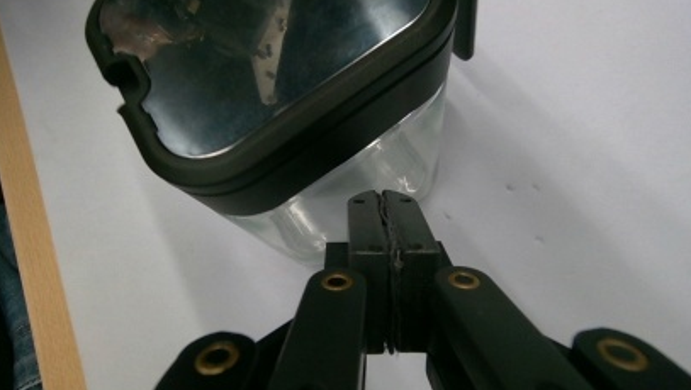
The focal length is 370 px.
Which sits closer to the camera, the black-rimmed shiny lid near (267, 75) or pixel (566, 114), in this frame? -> black-rimmed shiny lid near (267, 75)
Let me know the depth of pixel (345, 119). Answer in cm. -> 7.3
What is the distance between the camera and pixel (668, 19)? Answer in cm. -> 16.0
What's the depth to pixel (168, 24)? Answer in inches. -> 3.3
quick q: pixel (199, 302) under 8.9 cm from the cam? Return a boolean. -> false
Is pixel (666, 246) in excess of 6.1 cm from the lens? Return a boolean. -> true
